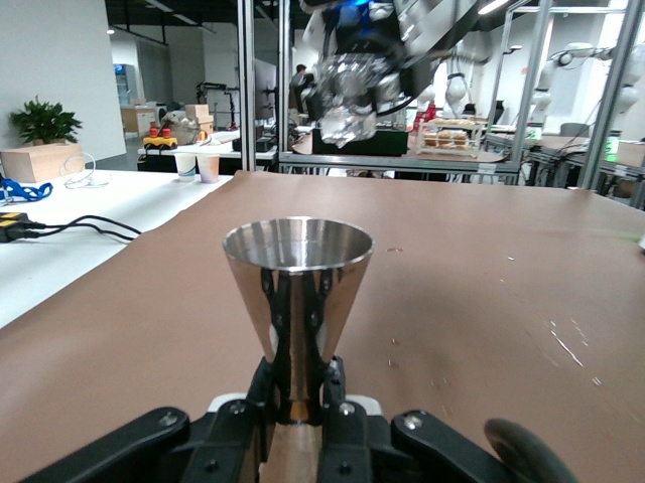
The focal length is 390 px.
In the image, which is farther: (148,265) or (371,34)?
(148,265)

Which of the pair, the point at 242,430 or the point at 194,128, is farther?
the point at 194,128

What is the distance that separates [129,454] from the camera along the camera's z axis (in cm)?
9.6

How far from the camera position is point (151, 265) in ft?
2.00

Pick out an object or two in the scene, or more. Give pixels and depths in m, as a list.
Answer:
- steel cup (297,292): 0.104 m

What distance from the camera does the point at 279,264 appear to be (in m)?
0.14

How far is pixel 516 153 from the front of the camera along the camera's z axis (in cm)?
192.6

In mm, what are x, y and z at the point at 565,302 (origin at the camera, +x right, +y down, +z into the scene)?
(336, 79, 541)

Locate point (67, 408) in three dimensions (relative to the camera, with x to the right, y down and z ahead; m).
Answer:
(-0.217, 0.136, 0.324)

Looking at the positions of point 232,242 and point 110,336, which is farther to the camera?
point 110,336

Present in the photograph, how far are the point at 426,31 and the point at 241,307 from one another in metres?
0.37

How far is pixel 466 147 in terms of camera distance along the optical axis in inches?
83.54

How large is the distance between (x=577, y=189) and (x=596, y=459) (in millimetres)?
1266

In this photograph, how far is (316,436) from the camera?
134 mm

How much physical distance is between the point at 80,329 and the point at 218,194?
67.0cm

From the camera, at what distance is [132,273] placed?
578 millimetres

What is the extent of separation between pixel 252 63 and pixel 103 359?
1.12m

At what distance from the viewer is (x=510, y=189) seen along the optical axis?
1290 millimetres
